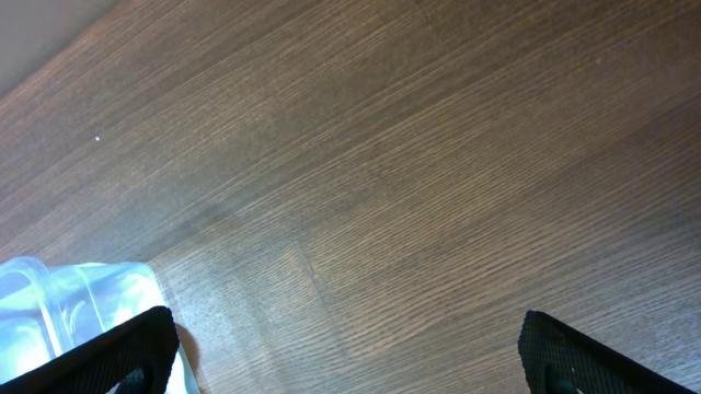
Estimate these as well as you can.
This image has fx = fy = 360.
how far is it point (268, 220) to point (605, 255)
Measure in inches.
Around 9.3 inches.
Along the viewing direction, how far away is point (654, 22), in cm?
23.0 centimetres.
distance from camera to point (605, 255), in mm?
About 227 millimetres.
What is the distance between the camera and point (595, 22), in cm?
It's 23.8 centimetres away.
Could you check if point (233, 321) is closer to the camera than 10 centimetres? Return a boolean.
False
